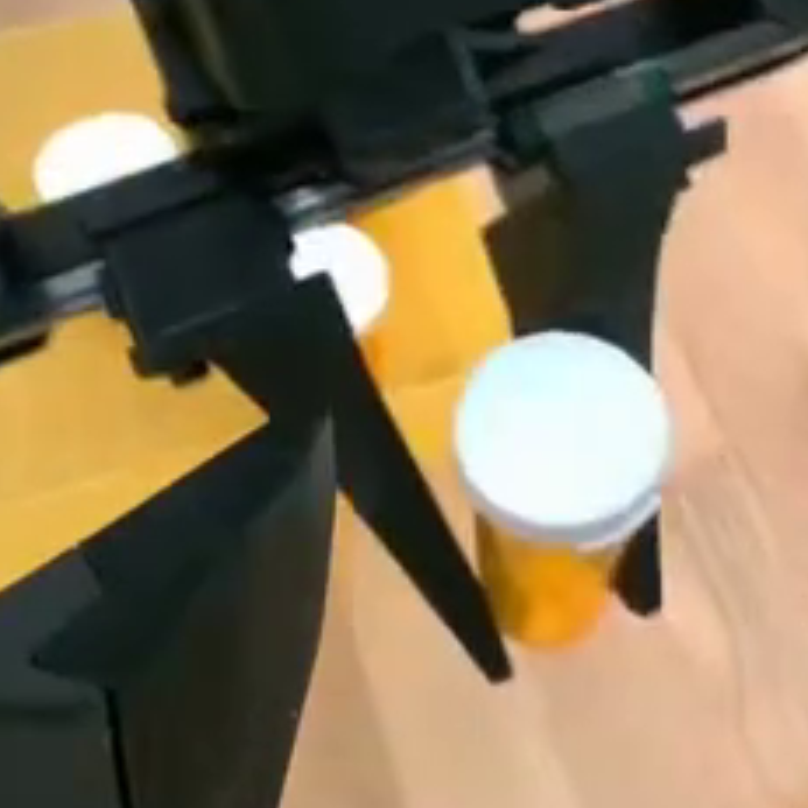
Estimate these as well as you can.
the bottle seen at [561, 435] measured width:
2cm.
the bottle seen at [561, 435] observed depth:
14cm.
